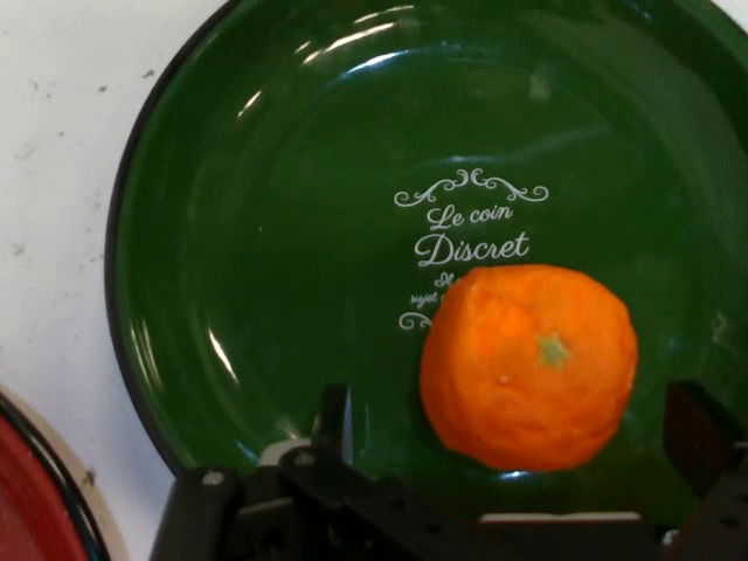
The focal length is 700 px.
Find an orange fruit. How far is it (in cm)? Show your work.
Pixel: (528, 361)
Endpoints: (421, 363), (635, 371)
Span in the image = √((635 - 421)² + (371 - 363)²) = 214 px
True span ≈ 6.2 cm
Depth = focal length × true span / span in the image = 700 × 6.2 / 214 = 20.3 cm
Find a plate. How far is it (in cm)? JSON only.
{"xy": [331, 154], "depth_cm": 25.9}
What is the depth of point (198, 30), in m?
0.24
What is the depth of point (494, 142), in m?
0.26
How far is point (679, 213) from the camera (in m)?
0.25
